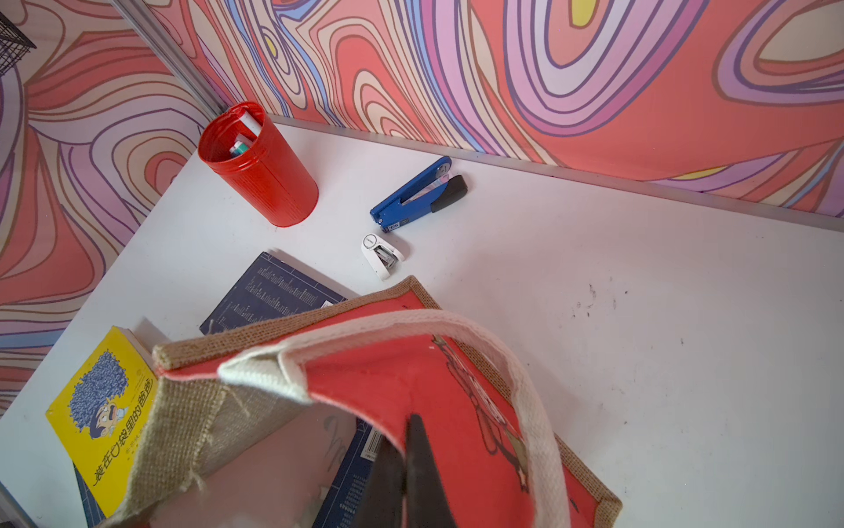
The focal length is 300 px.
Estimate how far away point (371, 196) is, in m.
0.52
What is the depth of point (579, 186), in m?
0.45
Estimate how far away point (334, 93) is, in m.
0.56
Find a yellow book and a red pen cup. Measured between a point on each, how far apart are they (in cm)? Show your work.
Yellow book: at (98, 415), depth ≈ 41.8 cm
Red pen cup: at (268, 174), depth ≈ 43.2 cm
Gap in the image plane ≈ 39.8 cm
Depth gap = 43.2 - 41.8 = 1.4 cm
Distance = √(gap in the image plane² + depth gap²) = √(39.8² + 1.4²) = 39.8 cm
